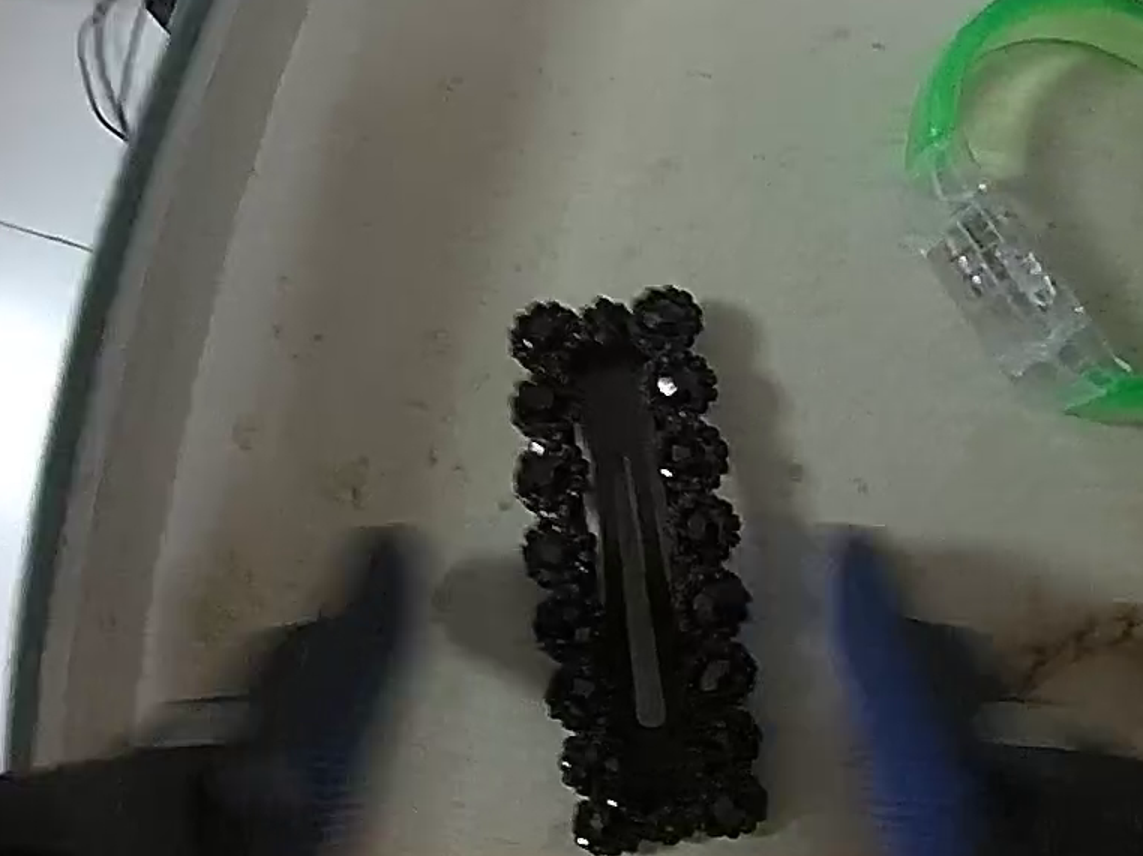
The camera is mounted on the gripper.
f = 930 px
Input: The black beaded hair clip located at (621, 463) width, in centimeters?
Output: Around 2.6 cm.
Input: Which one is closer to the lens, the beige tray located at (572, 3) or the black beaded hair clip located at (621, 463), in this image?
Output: The black beaded hair clip.
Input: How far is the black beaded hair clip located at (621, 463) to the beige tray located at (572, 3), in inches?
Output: Around 3.2 in.
